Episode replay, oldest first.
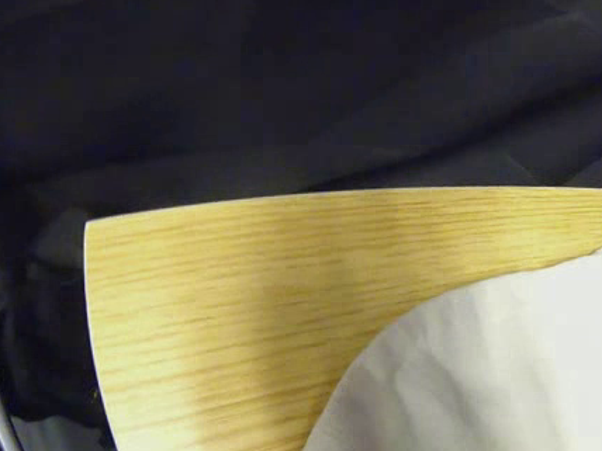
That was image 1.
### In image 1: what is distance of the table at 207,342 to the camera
13.1cm.

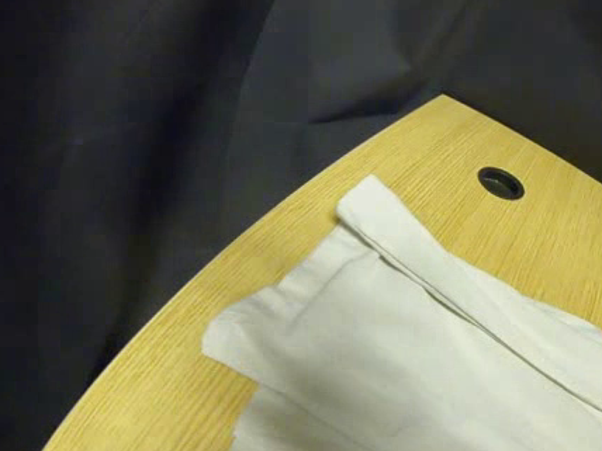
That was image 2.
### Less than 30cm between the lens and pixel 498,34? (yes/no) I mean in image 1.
No.

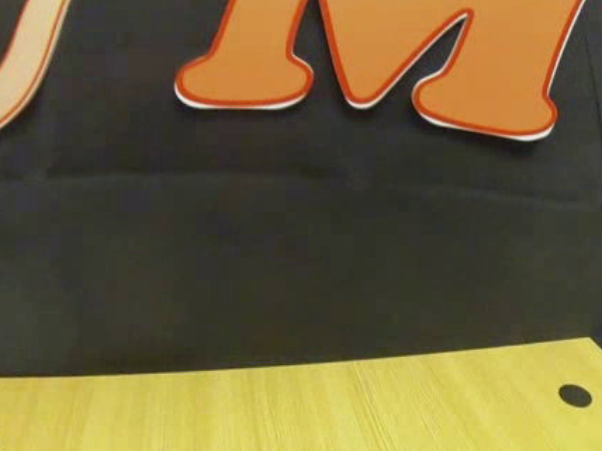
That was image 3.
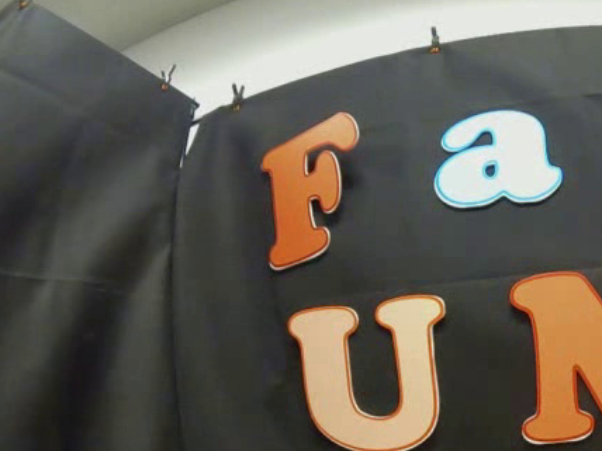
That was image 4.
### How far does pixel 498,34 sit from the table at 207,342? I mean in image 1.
47.6cm.

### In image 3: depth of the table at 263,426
52.5cm.

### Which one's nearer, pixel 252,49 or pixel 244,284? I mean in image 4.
Pixel 244,284.

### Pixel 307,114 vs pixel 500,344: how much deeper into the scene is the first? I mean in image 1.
43.0cm.

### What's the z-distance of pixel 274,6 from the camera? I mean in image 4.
138.2cm.

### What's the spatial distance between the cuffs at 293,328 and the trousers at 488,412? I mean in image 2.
14.6cm.

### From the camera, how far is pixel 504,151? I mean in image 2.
52.3cm.

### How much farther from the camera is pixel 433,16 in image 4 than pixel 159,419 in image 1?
97.7cm.

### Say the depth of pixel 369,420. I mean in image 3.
50.6cm.

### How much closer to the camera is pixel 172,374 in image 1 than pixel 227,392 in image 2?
12.1cm.

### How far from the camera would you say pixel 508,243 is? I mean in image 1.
16.5cm.

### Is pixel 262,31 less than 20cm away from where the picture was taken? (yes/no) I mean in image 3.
No.

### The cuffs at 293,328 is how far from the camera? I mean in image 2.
28.5cm.

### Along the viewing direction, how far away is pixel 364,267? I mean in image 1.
15.0cm.

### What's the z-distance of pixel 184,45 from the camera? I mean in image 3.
38.4cm.

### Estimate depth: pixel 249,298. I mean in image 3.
55.4cm.

